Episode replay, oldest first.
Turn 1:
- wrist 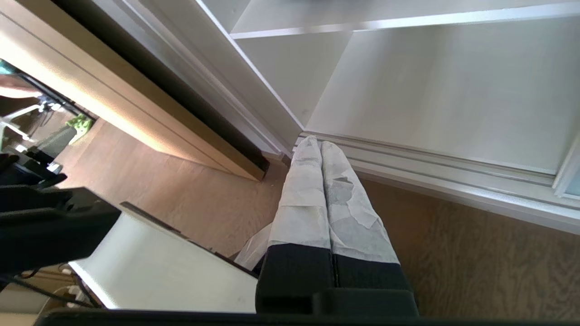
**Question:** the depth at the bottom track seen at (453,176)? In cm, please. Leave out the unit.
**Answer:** 77.3

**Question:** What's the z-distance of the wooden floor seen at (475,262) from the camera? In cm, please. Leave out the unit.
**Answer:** 73.0

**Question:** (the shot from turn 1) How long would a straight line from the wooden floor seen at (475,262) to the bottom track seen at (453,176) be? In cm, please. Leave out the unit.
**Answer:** 22.2

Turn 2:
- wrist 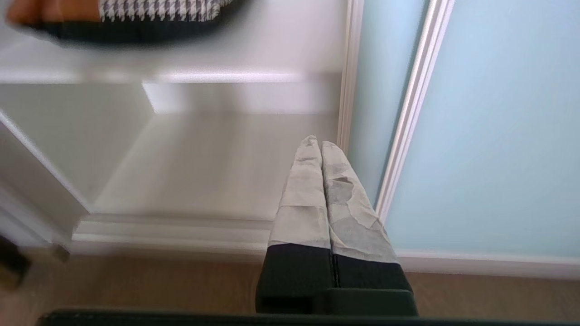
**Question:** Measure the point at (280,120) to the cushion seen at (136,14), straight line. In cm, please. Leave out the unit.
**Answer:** 64.7

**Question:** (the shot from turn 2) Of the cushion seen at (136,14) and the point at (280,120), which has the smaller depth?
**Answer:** cushion seen at (136,14)

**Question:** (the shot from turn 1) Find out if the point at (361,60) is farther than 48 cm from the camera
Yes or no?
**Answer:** yes

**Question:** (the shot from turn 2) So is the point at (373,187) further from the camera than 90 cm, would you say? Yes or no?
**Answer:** no

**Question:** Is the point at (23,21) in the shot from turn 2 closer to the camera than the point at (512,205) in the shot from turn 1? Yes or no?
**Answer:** yes

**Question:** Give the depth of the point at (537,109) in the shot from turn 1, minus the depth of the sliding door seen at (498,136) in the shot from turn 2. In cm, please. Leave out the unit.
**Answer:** 27.1

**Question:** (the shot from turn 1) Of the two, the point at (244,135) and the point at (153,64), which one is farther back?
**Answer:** point at (244,135)

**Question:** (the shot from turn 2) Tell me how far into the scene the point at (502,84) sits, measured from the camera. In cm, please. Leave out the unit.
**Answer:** 39.6

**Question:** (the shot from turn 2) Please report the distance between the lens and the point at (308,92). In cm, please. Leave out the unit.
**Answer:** 106.7

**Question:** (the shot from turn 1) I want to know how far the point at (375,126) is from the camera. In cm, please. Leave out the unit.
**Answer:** 94.5

